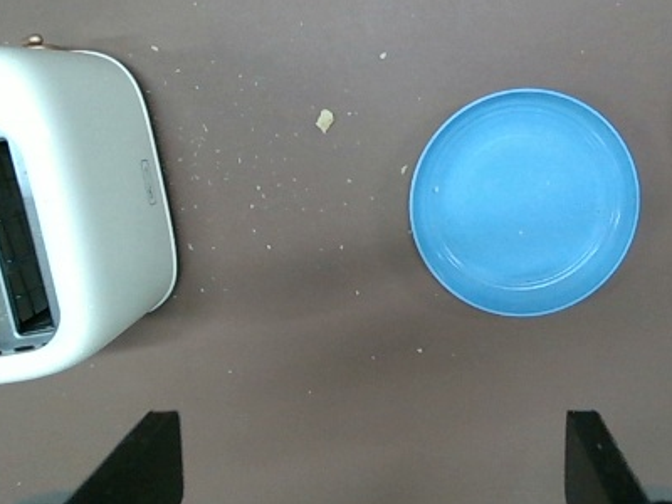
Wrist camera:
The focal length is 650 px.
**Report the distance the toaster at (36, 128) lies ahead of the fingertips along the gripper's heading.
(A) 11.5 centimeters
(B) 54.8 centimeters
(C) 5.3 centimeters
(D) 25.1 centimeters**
(D) 25.1 centimeters

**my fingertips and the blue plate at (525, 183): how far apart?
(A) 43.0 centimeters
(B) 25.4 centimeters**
(A) 43.0 centimeters

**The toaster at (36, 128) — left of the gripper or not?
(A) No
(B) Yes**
(B) Yes

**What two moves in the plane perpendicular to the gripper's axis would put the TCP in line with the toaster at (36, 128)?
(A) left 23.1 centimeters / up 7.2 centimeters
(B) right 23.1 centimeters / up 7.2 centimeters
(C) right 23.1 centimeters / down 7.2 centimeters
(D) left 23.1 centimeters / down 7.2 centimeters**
(A) left 23.1 centimeters / up 7.2 centimeters

